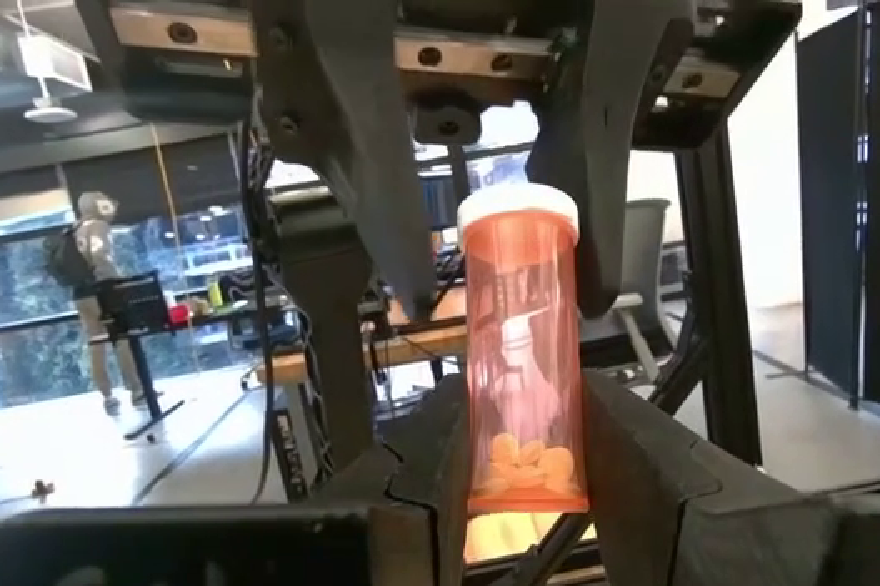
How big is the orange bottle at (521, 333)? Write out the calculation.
True size ~ 6.1 cm
Edge pixels: (516, 185), (527, 512)
Size in pixels = sqrt((527 - 516)**2 + (512 - 185)**2) = 327 px
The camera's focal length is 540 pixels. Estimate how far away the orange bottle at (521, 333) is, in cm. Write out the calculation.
Depth = focal length * true size / size in pixels = 540 * 6.1 / 327 = 10.1 cm
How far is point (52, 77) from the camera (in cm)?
369.8
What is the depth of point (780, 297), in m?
3.629
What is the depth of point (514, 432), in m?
0.094
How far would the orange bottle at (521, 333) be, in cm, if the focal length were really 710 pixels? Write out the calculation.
Depth = focal length * true size / size in pixels = 710 * 6.1 / 327 = 13.2 cm
